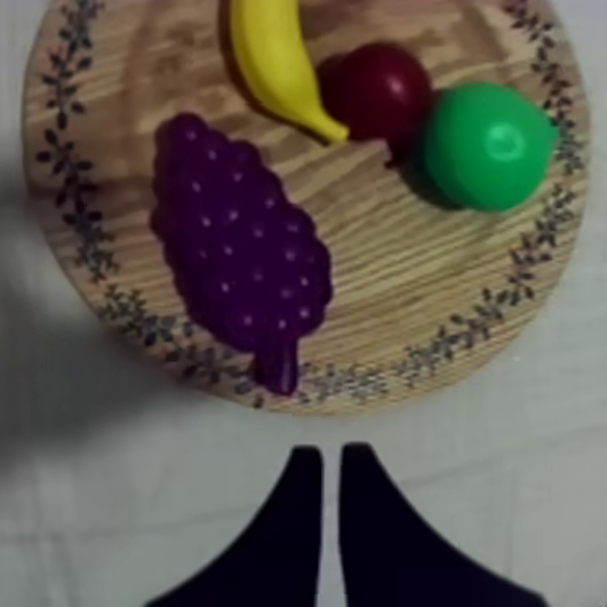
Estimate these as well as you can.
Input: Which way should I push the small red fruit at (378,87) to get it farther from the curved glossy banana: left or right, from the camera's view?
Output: right
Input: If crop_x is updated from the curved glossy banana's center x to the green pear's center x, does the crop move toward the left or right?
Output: right
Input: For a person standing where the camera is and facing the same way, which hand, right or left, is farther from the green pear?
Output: left
